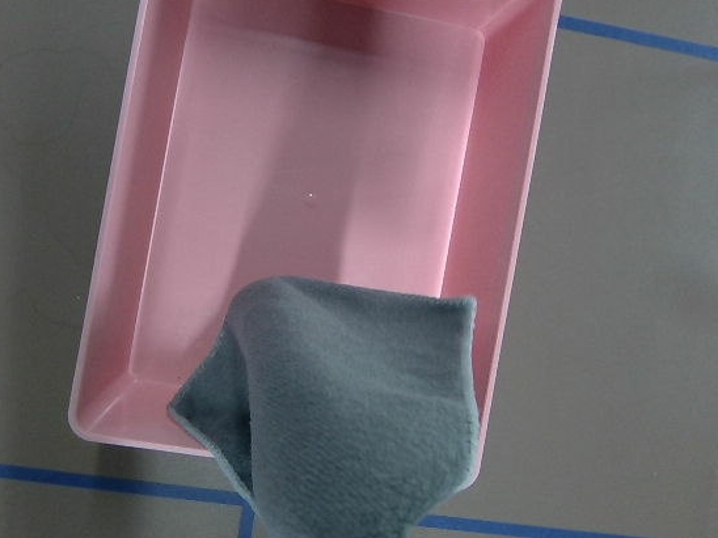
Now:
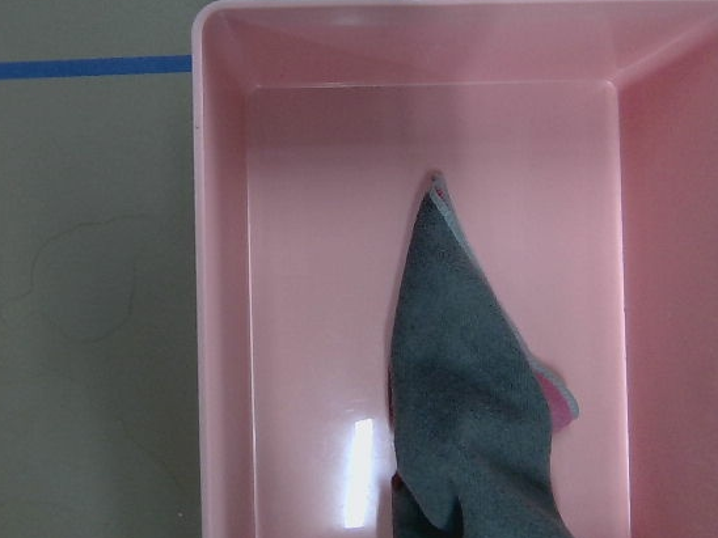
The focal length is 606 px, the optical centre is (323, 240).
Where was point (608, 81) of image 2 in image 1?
[479, 31]
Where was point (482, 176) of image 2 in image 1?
[371, 82]
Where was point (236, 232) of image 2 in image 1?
[168, 74]
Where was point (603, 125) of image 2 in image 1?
[470, 64]
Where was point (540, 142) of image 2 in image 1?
[420, 66]
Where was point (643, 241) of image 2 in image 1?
[477, 153]
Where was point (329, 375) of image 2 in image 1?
[221, 211]
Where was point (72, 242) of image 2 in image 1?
[33, 62]
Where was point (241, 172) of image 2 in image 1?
[182, 32]
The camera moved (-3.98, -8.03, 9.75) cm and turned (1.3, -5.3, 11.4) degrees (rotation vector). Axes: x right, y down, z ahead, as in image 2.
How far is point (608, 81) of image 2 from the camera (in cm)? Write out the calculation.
Same point in image 1: (479, 31)
Lens distortion: small
Corrected for the turn = (479, 31) rotated by (-1.3, 5.3, -11.4) degrees = (494, 8)
Shift in x = 494 - 608 = -114 px
Pixels from centre = 494 - 323 = 171 px
Depth = (focal length * move right - pixels from centre * move ahead) / shift = (606 * (-3.98) - 171 * 9.75) / (-114) = (-2411.88 - 1667.25) / (-114) = -4079.13 / (-114) = 35.8 cm
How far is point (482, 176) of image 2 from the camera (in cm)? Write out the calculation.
Same point in image 1: (371, 82)
Lens distortion: small
Corrected for the turn = (371, 82) rotated by (-1.3, 5.3, -11.4) degrees = (396, 83)
Shift in y = 83 - 176 = -93 px
Pixels from centre = 83 - 240 = -157 px
Depth = (focal length * move down - pixels from centre * move ahead) / shift = (606 * (-8.03) - (-157) * 9.75) / (-93) = (-4866.18 - (-1530.75)) / (-93) = -3335.43 / (-93) = 35.9 cm
